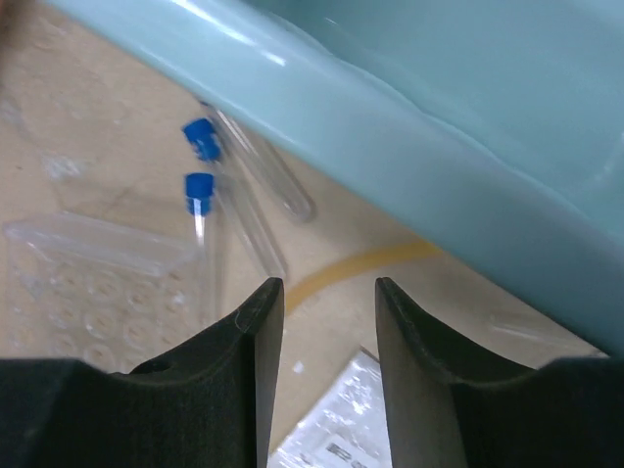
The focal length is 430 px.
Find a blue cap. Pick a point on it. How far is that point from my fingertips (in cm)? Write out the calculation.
Where the fingertips would meet: at (328, 285), depth ≈ 15.0 cm
Blue cap: at (199, 131), depth ≈ 18.8 cm
Forward = object depth − fingertip depth = 18.8 − 15.0 = 3.8 cm
Right of the fingertips ≈ -5.8 cm
Down from the fingertips ≈ -6.4 cm
Straight-line distance = √(forward² + right² + down²) = √(3.8² + (-5.8)² + (-6.4)²) = 9.4 cm
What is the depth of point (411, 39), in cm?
17.3
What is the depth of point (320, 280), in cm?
20.7
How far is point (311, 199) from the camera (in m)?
0.198
